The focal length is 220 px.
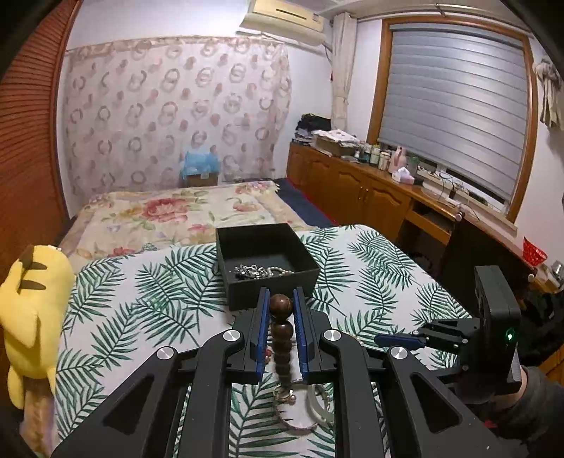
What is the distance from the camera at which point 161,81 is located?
4.278 ft

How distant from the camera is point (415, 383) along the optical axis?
51 millimetres

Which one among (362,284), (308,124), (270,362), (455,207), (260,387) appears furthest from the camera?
(308,124)

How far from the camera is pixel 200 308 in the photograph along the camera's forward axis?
273mm

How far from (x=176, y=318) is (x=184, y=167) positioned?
1.961 m

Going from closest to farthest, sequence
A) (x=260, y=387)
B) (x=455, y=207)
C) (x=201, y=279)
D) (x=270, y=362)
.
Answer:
(x=260, y=387) → (x=270, y=362) → (x=201, y=279) → (x=455, y=207)

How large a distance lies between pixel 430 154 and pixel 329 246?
161.1 cm

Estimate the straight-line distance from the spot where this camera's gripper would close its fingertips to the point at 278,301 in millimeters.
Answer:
16

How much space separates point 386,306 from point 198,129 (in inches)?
81.85

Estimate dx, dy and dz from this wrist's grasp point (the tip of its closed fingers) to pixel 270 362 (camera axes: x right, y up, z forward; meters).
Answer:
(-0.013, -0.108, 0.093)

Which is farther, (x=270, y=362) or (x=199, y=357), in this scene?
(x=270, y=362)

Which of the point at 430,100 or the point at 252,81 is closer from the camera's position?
the point at 430,100

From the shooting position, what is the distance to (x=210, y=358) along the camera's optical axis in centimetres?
6.5

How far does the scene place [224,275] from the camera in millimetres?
271

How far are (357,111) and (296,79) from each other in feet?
2.419

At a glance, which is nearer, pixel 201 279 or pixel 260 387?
pixel 260 387

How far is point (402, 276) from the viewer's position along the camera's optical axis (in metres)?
0.390

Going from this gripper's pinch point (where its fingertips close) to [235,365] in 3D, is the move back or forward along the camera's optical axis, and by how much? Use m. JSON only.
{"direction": "back", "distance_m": 0.063}

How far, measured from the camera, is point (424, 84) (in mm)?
1169

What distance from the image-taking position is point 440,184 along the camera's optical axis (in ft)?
4.220

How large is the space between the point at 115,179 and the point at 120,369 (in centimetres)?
207.8

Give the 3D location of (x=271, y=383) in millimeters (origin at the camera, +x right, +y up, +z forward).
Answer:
(-11, -157, 200)

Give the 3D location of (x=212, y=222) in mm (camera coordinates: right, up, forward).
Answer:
(-344, 85, 1030)

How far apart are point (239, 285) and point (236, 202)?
41.89 inches

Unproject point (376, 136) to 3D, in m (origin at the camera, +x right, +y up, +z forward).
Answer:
(0.916, 0.996, 1.781)

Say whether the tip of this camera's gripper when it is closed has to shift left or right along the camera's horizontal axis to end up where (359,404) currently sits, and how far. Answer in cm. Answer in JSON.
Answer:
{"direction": "right", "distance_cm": 2.2}

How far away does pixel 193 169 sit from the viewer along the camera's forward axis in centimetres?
183.6
